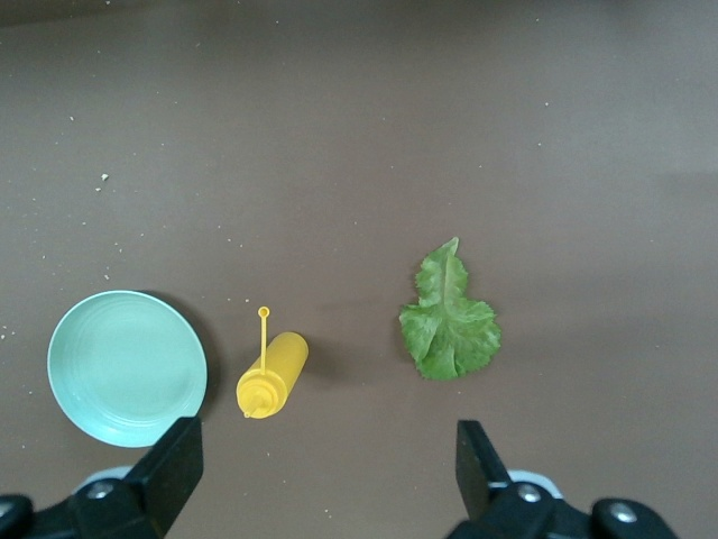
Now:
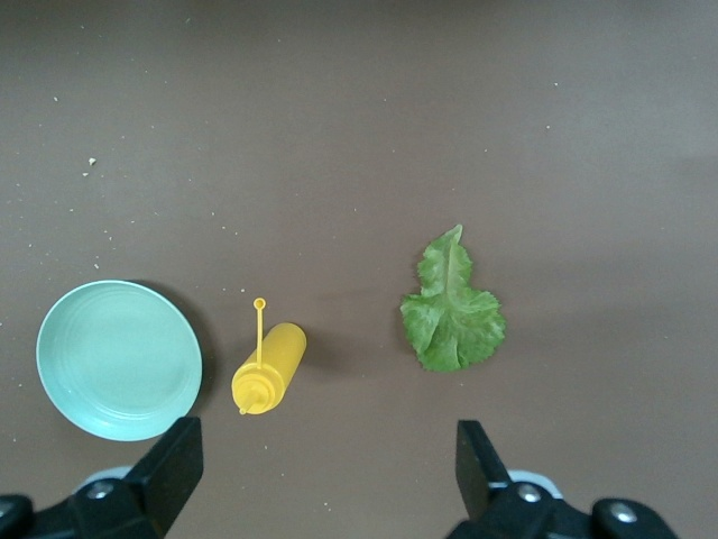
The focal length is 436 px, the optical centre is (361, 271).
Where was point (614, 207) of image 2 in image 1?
[604, 220]
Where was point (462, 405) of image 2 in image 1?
[460, 413]
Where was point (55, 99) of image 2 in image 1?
[71, 118]
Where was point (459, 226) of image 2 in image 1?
[455, 238]
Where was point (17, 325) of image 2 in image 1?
[29, 333]
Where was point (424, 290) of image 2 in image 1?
[422, 300]
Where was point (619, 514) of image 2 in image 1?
on the gripper
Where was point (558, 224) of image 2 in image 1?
[550, 236]
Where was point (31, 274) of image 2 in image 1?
[44, 285]
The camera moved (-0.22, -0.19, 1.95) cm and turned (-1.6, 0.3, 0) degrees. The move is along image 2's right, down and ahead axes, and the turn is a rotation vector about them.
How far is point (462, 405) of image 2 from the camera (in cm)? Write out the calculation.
Match in image 1: (460, 413)
Lens distortion: small
Without the rotation = (460, 413) rotated by (1.6, -0.3, 0) degrees = (457, 399)
Disparity in y = 399 - 405 = -6 px, too small to triangulate
Estimated depth ~ 53.2 cm
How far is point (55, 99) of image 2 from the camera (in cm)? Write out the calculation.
Match in image 1: (71, 118)
Lens distortion: small
Without the rotation = (71, 118) rotated by (1.6, -0.3, 0) degrees = (65, 104)
Disparity in x = 65 - 55 = 10 px
Pixels from centre = 65 - 361 = -296 px
Depth = (focal length * move right - pixels from centre * move ahead) / disparity = (436 * (-0.22) - (-296) * 1.95) / 10 = (-95.92 - (-577.2)) / 10 = 481.28 / 10 = 48.1 cm
